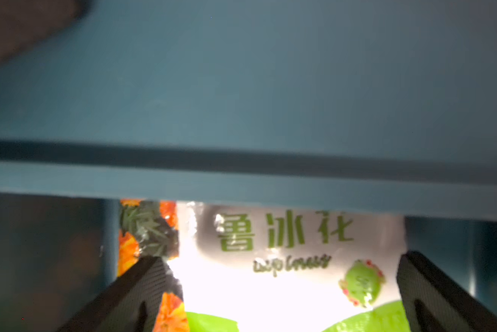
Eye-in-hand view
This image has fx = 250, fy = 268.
- What's the along-axis gap between the gripper tips and the orange bag at (168, 319)?
- 0.011 meters
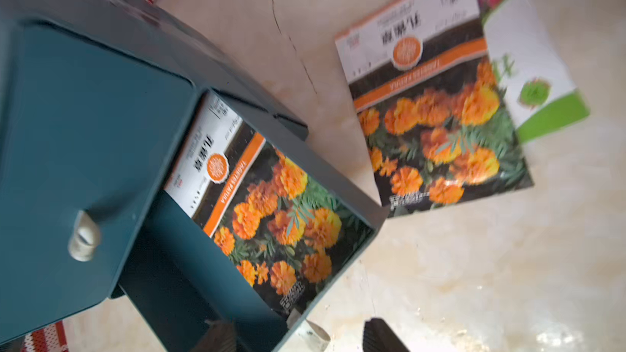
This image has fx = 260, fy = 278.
- What's the along-axis gap between the gripper tips and the green bag at (536, 81)?
- 0.146 meters
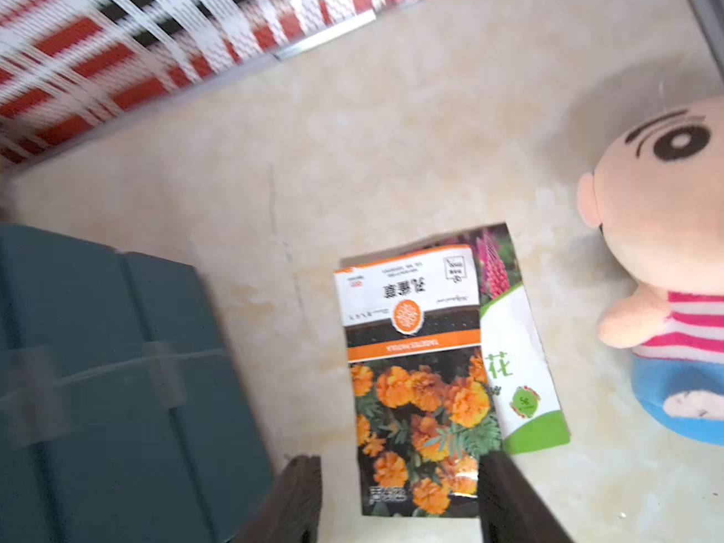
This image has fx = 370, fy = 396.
- What's the along-axis gap between the gripper tips and the orange-flowered glossy seed bag at (412, 382)?
- 0.151 meters
